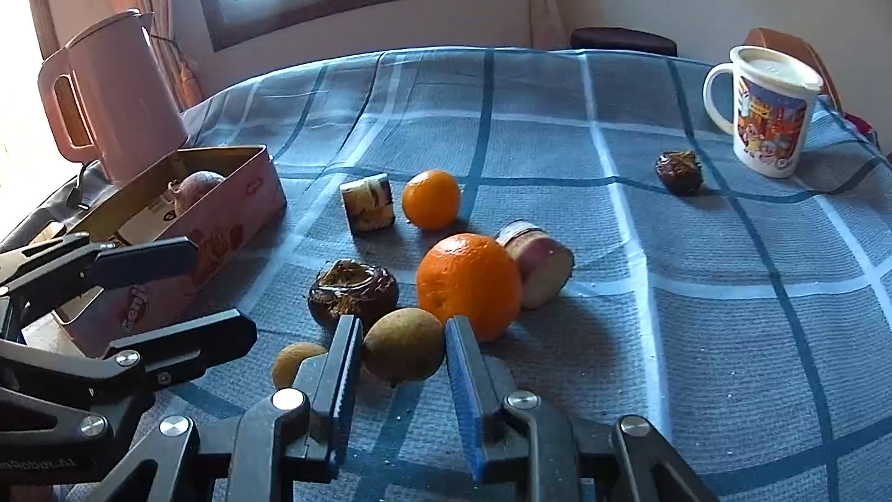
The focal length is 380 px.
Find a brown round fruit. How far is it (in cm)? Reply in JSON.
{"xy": [404, 344], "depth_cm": 11.6}
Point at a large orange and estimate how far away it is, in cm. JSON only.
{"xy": [470, 277], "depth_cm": 14.2}
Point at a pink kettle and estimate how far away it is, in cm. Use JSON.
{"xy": [108, 103], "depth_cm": 36.8}
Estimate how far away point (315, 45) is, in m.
1.269
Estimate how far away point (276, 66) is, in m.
1.202
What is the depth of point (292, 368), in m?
0.140
